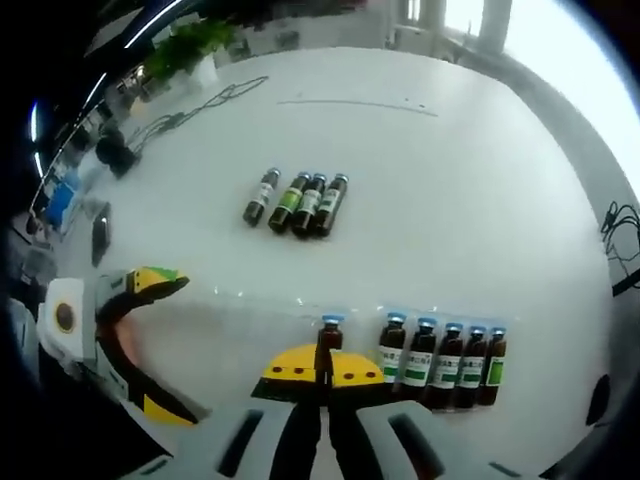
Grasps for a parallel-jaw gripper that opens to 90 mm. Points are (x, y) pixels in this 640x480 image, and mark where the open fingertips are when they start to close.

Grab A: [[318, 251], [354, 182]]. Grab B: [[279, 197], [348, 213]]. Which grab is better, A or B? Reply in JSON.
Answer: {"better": "B", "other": "slips"}

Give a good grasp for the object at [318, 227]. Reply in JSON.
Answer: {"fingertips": [[278, 196], [351, 213]]}

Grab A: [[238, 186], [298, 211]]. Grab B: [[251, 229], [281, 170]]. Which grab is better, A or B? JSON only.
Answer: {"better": "B", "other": "blocked"}

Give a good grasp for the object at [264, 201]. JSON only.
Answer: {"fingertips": [[242, 231], [285, 168]]}

